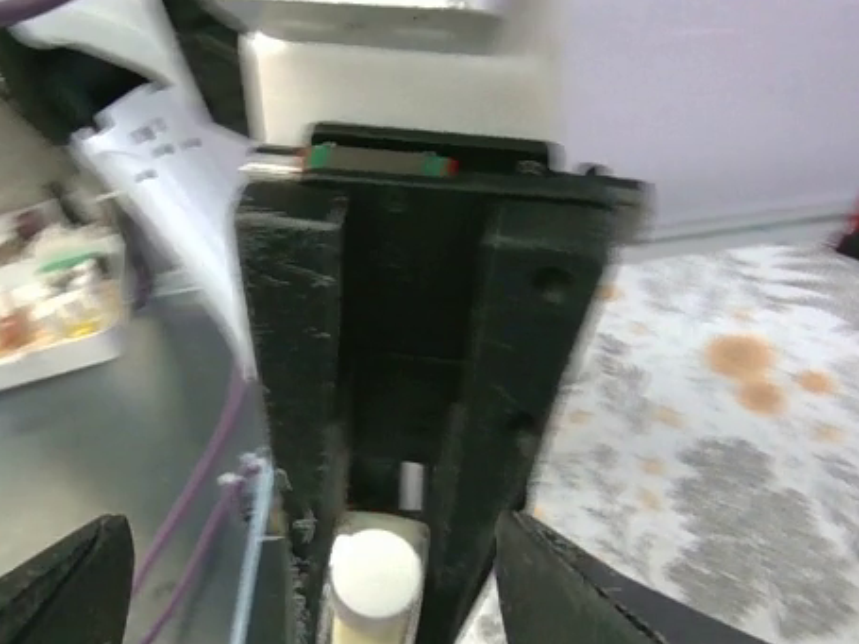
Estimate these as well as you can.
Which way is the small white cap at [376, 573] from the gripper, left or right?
right
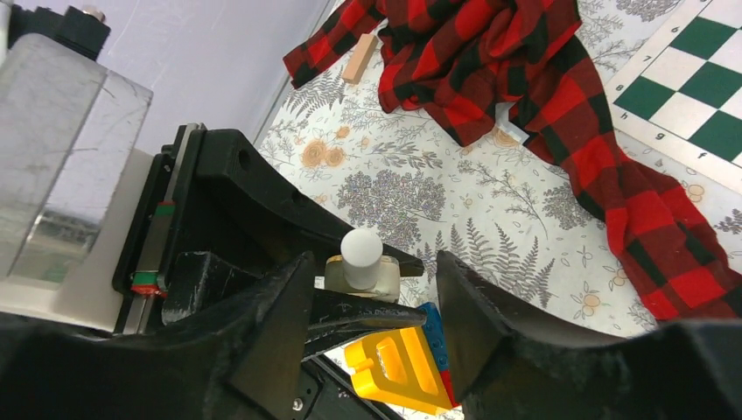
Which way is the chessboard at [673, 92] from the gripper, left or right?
right
